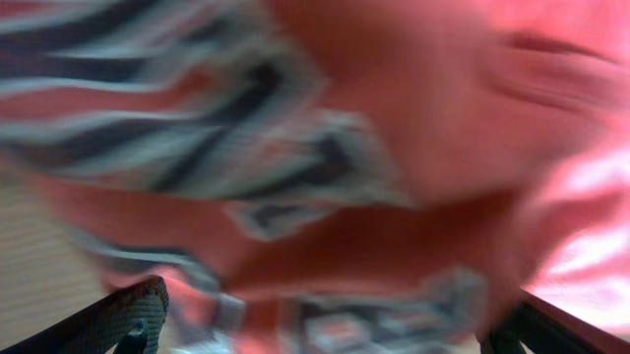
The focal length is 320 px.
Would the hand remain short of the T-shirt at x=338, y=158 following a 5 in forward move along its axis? No.
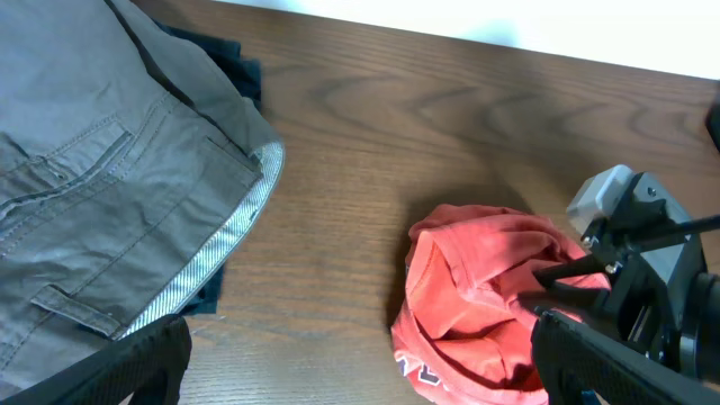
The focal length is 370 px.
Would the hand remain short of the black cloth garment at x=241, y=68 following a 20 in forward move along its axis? No.
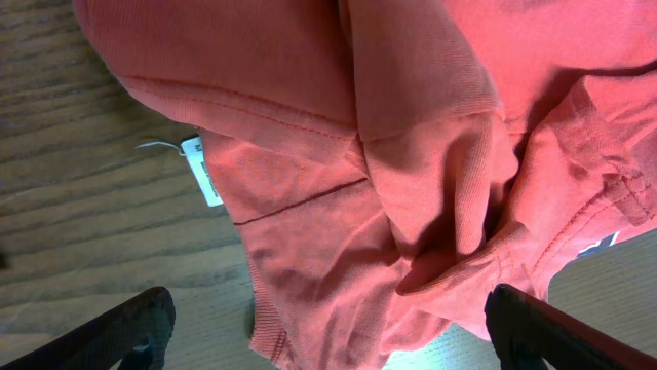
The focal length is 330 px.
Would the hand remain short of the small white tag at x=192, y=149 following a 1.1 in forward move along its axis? Yes.
